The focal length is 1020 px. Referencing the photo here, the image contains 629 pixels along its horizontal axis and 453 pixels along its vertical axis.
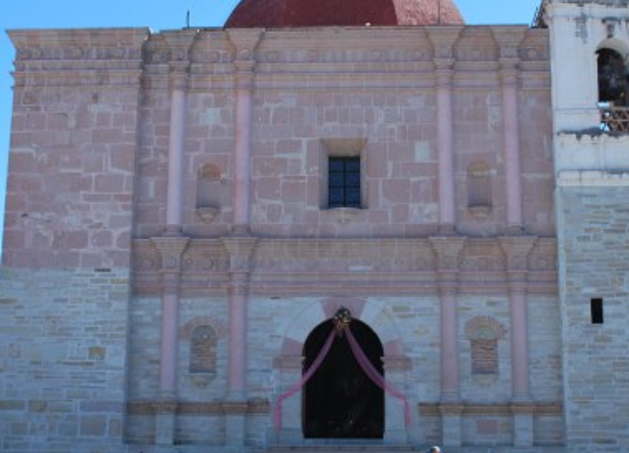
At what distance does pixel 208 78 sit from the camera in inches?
797

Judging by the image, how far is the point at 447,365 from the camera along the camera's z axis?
736 inches

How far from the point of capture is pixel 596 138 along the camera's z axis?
63.1 ft

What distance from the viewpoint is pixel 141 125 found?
2021cm

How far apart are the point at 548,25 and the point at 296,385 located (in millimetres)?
8598

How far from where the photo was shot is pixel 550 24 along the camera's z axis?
19.9m

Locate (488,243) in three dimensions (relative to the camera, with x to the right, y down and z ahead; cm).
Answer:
(328, 31, 1912)

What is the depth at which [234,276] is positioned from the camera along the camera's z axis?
1920 centimetres

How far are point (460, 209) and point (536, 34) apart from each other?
152 inches

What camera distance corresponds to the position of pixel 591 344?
18354 mm

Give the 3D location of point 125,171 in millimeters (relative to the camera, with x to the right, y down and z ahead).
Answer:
(-3660, -1064, 19854)

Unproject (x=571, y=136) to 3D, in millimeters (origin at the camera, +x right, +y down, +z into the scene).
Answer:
(4887, -1703, 19205)

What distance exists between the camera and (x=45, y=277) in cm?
1950

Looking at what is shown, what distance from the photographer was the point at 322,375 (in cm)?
2067

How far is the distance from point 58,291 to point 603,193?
10.4m

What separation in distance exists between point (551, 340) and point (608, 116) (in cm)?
451

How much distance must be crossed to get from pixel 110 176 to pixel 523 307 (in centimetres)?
828

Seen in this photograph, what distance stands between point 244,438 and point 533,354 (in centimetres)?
551
